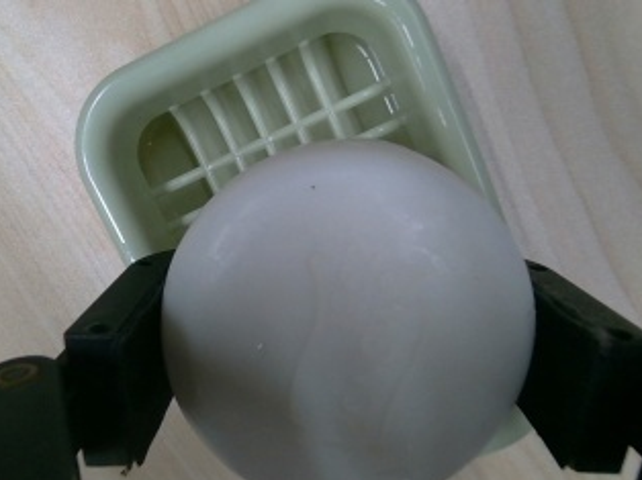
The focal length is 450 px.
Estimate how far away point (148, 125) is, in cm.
11.2
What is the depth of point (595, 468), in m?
0.070
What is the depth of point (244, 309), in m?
0.068
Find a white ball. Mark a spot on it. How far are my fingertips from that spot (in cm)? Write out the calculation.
Where the fingertips would meet: at (324, 270), depth ≈ 11.2 cm
White ball: at (348, 303), depth ≈ 6.7 cm
Forward = object depth − fingertip depth = 6.7 − 11.2 = -4.5 cm
Right of the fingertips ≈ 0.0 cm
Down from the fingertips ≈ 0.2 cm
Straight-line distance = √(forward² + right² + down²) = √((-4.5)² + 0.0² + 0.2²) = 4.5 cm
